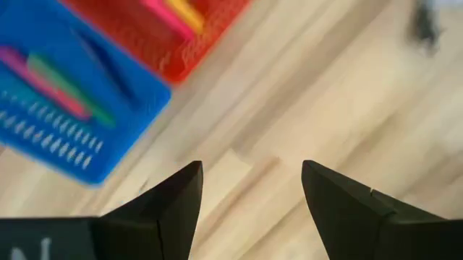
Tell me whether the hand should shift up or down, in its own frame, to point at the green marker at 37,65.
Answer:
Up.
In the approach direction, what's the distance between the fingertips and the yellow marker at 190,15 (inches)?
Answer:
Roughly 4.6 inches.
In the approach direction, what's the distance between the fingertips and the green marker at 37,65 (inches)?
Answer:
Roughly 4.3 inches.
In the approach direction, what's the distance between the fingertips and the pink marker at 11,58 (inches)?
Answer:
Roughly 4.2 inches.
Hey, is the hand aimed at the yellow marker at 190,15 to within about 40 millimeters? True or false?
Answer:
False.
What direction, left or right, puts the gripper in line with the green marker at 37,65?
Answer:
Left.
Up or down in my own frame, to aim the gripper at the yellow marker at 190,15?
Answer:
Up.
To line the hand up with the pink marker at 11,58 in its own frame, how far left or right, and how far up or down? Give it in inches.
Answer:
7.7 inches left / 1.9 inches up.
